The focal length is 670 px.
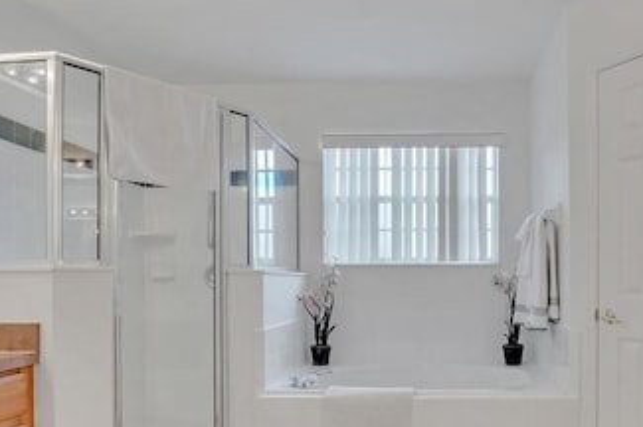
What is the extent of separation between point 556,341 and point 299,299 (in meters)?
1.64

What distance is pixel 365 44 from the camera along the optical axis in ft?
12.3

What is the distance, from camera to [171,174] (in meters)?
2.96

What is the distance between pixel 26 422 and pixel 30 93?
3.92 feet

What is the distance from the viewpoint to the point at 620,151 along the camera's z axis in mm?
2745

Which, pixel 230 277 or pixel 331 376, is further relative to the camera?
pixel 331 376

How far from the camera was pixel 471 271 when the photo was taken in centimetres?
434

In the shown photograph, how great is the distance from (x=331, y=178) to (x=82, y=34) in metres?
1.68

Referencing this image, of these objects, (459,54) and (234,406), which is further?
(459,54)

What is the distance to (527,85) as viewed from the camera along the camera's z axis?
4.35 metres

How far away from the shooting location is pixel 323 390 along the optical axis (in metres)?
3.17

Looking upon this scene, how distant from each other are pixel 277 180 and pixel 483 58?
1.40 m

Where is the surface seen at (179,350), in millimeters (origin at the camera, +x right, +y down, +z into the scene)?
(-643, 638, 3124)

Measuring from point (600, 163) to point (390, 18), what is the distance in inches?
49.7

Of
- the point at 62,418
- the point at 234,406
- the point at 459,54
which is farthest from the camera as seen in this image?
the point at 459,54

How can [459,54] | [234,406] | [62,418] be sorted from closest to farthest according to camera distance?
[62,418]
[234,406]
[459,54]

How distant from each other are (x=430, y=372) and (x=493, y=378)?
43 centimetres

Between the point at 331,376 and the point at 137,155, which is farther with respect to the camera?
the point at 331,376

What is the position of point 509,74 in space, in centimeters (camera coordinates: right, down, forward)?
(119, -87, 417)

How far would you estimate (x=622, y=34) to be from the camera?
2778 mm

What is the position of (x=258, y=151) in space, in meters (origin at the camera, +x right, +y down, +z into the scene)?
(-0.32, -0.32, 3.63)

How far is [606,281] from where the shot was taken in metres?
2.77

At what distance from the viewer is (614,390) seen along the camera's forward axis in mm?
2694
